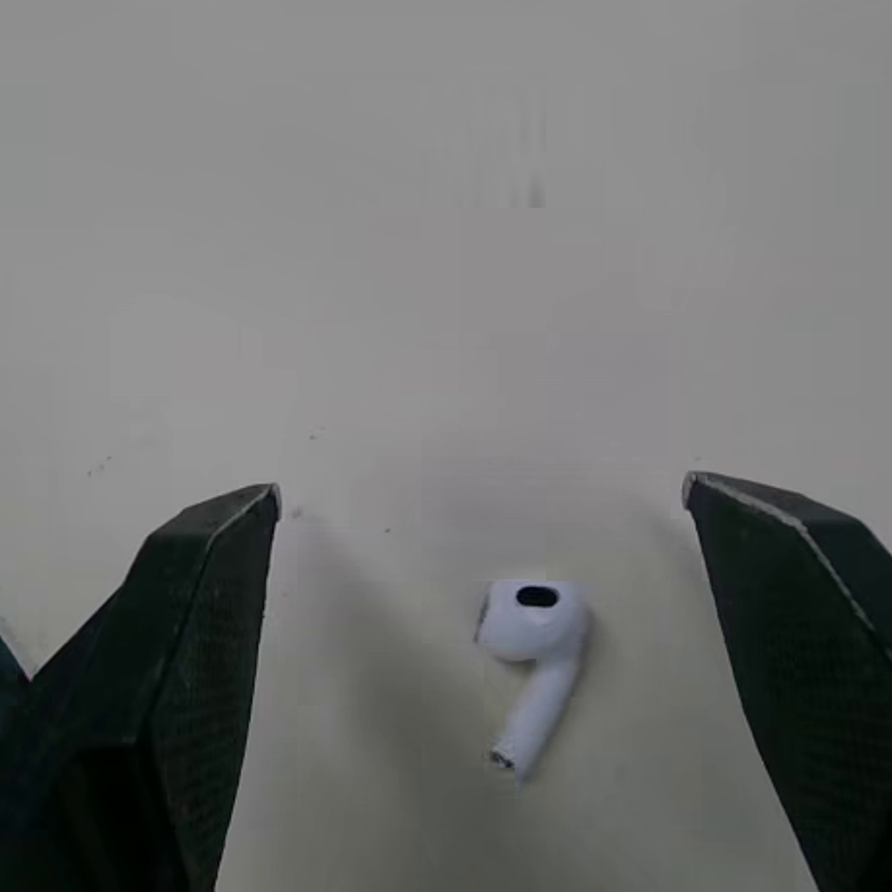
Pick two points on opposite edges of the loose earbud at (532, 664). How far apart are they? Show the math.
Physical span ≈ 2.8 cm
Edge pixels: (532, 580), (532, 770)
Span in the image = 770 − 580 = 190 px
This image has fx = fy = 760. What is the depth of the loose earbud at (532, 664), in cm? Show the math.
Depth = focal length × physical span ÷ span in the image = 760 × 2.8 ÷ 190 = 11.2 cm
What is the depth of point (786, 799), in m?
0.075
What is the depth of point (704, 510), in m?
0.103
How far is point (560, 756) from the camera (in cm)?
11.2
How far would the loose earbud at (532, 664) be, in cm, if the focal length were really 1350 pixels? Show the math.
Depth = focal length × physical span ÷ span in the image = 1350 × 2.8 ÷ 190 = 19.9 cm
